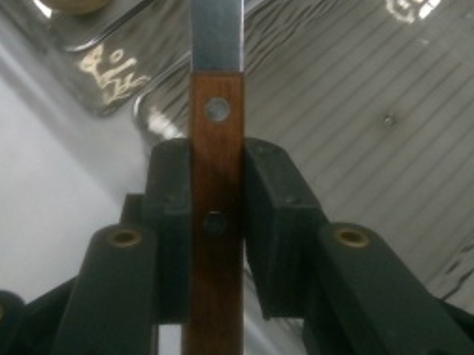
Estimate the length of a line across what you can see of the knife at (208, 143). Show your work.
Real span ≈ 1.1 cm
Opposite edges: (189, 143), (242, 143)
Apparent span = 242 - 189 = 53 px
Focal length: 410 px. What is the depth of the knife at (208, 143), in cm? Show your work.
Depth = focal length * real span / apparent span = 410 * 1.1 / 53 = 8.5 cm
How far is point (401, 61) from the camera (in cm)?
25.6
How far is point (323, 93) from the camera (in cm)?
24.7
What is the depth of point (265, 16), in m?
0.183
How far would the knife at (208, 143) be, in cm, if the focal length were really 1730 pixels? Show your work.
Depth = focal length * real span / apparent span = 1730 * 1.1 / 53 = 35.9 cm
